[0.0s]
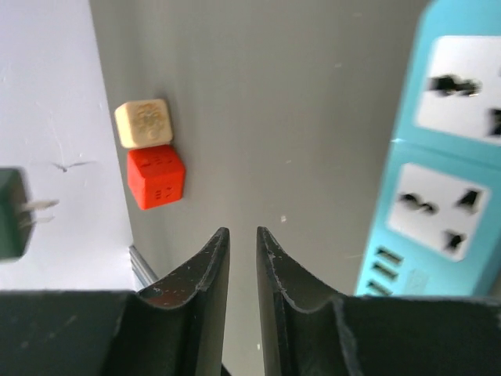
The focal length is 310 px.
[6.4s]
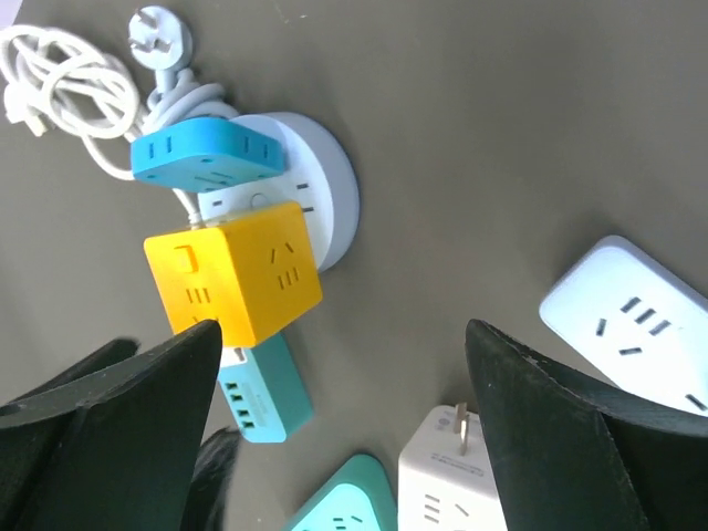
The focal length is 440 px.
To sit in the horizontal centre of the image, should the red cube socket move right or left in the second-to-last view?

right

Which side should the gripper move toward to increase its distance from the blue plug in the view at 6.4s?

right

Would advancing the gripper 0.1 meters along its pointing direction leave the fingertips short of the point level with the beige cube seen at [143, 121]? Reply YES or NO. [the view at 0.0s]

YES

